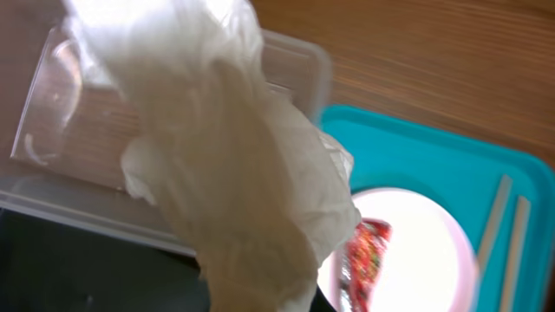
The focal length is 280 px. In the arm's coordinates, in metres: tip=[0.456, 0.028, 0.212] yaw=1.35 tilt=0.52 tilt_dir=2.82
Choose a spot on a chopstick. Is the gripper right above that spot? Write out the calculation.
Chopstick: at (523, 204)
Going straight down, the gripper lands at: (266, 199)
Gap right in the image ≈ 0.300 m
Gap up in the image ≈ -0.007 m
Image right, in the arm's axes = (cos(yaw), sin(yaw)) = (cos(1.35), sin(1.35)) = (0.219, 0.976)
Image up, in the arm's axes = (-sin(yaw), cos(yaw)) = (-0.976, 0.219)
Move = gap right × image right + gap up × image up = 0.300 × (0.219, 0.976) + (-0.007) × (-0.976, 0.219) = (0.073, 0.291) m
Goal = tip + move = (0.456, 0.028) + (0.073, 0.291) = (0.529, 0.319) m
Length of the move = √(0.073² + 0.291²) = 0.300 m
Lined up (within 0.02 m)? 0.300 ≥ 0.02, so no
